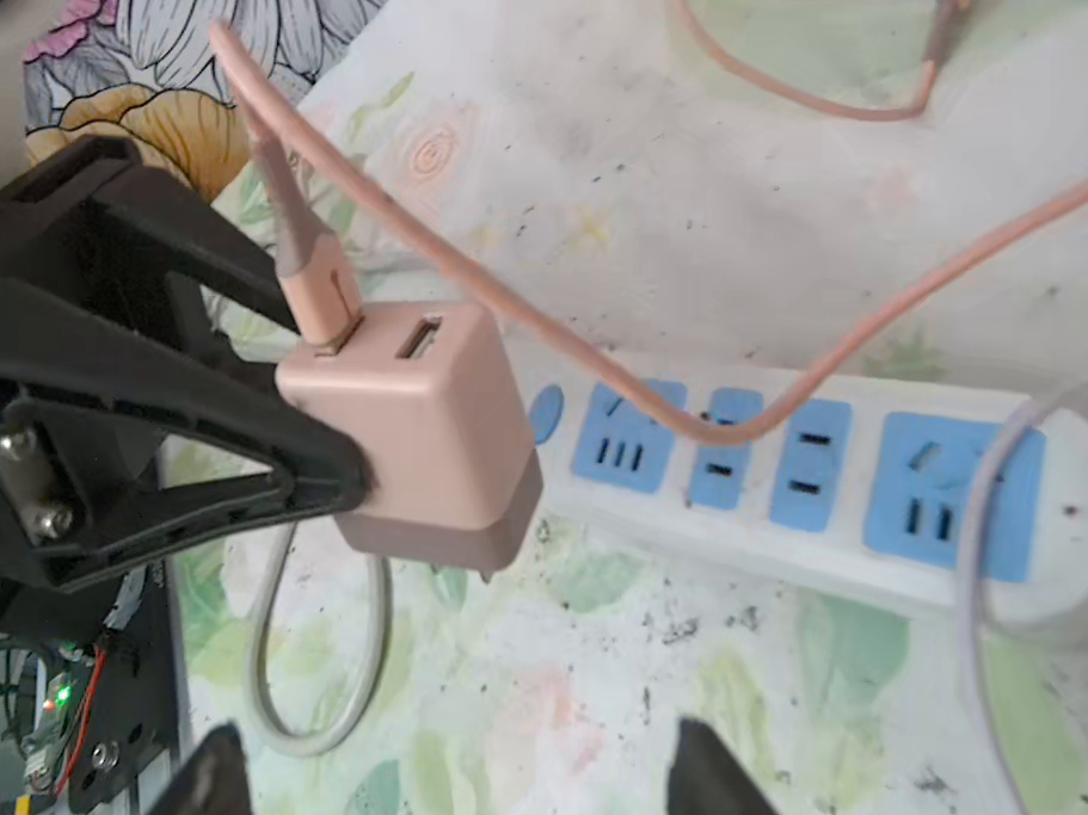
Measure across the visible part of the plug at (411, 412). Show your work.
Physical size: about 5.4 cm
Opposite edges: (365, 306), (482, 573)
Apparent size = sqrt((482 - 365)^2 + (573 - 306)^2) = 292 px
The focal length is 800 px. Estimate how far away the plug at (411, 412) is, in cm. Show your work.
Distance = focal length * physical size / apparent size = 800 * 5.4 / 292 = 14.8 cm
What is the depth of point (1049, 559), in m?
0.172
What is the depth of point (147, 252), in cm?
18.4
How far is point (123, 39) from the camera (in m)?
0.591
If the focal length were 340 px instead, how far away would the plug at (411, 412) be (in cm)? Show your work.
Distance = focal length * physical size / apparent size = 340 * 5.4 / 292 = 6.3 cm
